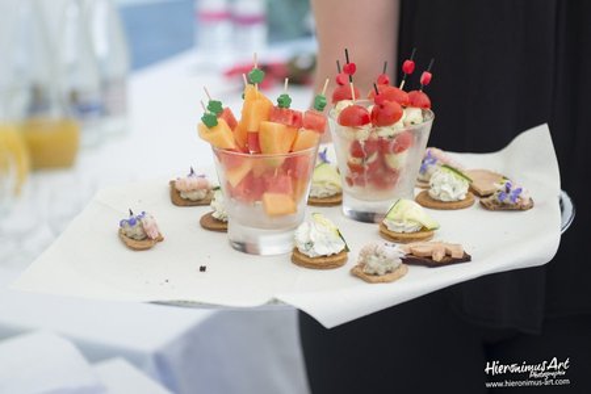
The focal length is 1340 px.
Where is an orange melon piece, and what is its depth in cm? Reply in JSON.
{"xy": [218, 135], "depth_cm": 97.6}
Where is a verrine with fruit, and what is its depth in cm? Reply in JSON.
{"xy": [264, 164], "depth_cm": 97.4}
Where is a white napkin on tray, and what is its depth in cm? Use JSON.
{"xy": [281, 279], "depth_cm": 93.8}
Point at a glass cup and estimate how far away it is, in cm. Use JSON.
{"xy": [377, 164], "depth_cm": 103.9}
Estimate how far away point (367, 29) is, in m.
1.171
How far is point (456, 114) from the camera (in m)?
1.179
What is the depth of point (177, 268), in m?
0.951
